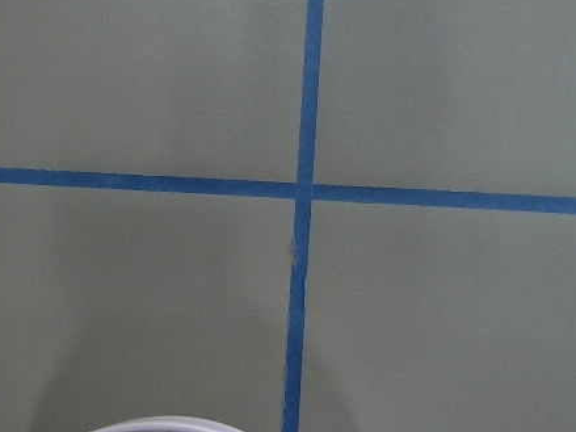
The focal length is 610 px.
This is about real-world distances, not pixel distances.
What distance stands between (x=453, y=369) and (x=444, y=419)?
0.030 meters

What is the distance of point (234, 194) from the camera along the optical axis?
37.9cm

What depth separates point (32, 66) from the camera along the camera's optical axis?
0.381 metres

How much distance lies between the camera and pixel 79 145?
38.0 centimetres

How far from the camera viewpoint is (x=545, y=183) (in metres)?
0.381

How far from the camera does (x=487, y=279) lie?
379 millimetres

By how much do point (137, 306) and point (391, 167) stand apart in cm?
18.1

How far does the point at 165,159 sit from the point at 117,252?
6.6 centimetres

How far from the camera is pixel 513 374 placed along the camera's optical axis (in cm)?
37.7

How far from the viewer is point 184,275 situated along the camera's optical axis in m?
0.378

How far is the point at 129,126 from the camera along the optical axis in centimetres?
38.0

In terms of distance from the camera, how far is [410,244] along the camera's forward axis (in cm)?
37.9

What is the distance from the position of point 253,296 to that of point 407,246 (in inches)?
3.89

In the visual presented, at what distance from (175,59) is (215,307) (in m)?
0.160

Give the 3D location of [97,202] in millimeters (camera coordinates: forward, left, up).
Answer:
(379, 121, 8)

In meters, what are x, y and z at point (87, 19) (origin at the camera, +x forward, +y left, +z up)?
(0.383, 0.131, 0.129)

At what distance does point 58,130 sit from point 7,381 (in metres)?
0.162

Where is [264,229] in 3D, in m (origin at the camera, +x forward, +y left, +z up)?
(0.379, 0.015, -0.008)
